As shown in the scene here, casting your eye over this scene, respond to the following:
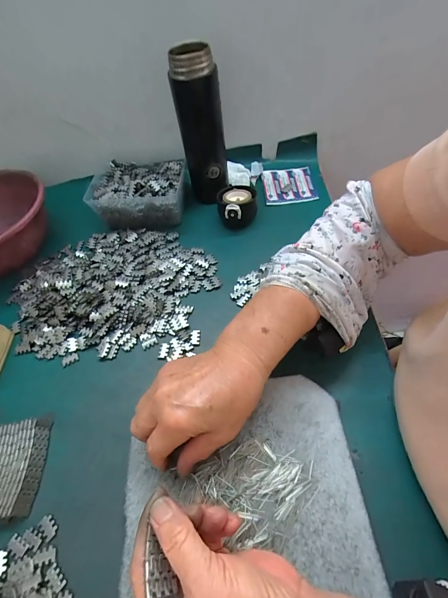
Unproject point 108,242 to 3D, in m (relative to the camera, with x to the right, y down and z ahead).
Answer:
(-0.185, -0.091, 0.483)

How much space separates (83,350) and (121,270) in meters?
0.127

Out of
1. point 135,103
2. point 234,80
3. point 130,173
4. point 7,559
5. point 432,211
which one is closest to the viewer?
point 432,211

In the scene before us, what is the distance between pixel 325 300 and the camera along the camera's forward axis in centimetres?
27.2

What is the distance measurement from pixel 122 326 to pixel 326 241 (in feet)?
0.878

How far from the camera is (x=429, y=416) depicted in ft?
0.777

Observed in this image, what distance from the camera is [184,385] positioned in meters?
0.250

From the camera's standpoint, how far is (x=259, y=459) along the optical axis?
0.285 meters

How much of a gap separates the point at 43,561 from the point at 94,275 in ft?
1.035

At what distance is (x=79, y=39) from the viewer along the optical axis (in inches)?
15.96

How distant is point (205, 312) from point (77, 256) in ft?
0.738

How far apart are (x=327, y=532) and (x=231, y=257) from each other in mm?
331

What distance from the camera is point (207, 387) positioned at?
24.7 cm

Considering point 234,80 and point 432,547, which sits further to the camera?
point 234,80

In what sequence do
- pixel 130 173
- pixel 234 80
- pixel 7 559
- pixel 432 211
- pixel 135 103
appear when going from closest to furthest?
pixel 432 211
pixel 7 559
pixel 234 80
pixel 135 103
pixel 130 173

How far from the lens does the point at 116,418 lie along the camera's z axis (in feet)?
1.093

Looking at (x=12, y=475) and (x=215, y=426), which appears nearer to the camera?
(x=215, y=426)

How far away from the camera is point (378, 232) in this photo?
28.1 centimetres

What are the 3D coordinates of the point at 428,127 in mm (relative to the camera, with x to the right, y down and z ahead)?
(328, -275, 482)

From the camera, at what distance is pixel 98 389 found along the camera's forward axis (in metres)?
0.351

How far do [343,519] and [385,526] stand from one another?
34 millimetres

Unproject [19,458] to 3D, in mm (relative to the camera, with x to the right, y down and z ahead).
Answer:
(-206, 160, 303)

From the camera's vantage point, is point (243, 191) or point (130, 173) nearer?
point (243, 191)
